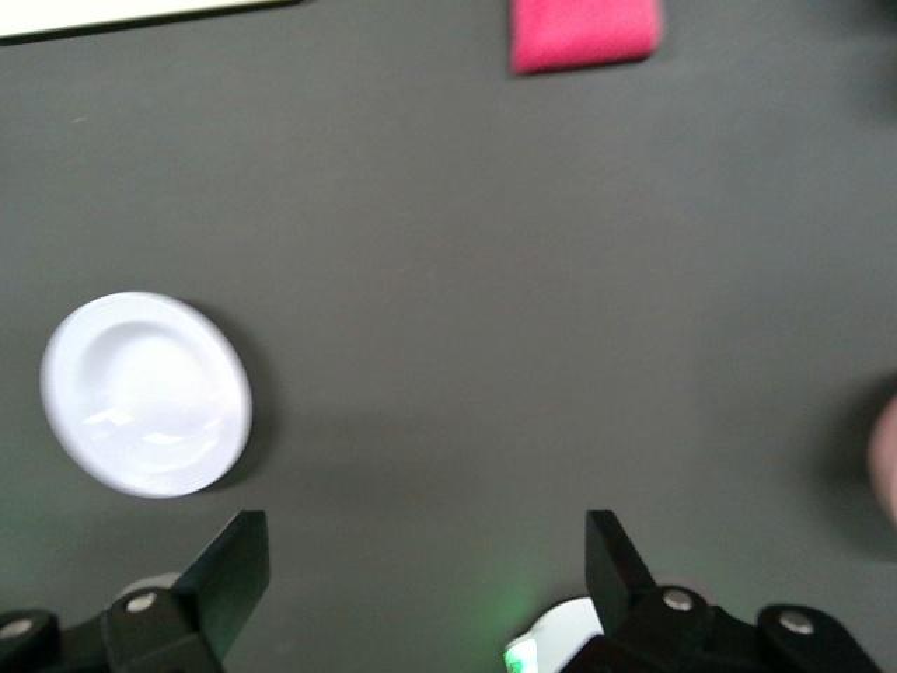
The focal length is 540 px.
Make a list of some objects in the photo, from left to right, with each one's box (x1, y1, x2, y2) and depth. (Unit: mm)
white plate: [41, 292, 251, 498]; 575 mm
pink cloth: [512, 0, 663, 73]; 456 mm

